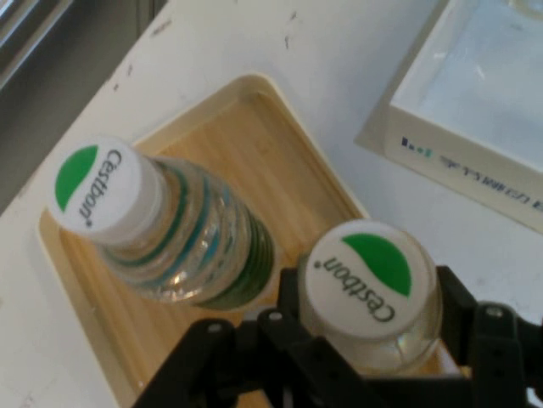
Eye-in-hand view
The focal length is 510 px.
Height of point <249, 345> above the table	18.9 cm
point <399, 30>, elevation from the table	0.0 cm
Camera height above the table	32.6 cm
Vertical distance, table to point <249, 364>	18.8 cm
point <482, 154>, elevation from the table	6.8 cm
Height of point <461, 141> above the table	7.1 cm
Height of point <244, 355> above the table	19.0 cm
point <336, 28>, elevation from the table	0.0 cm
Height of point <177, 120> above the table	1.6 cm
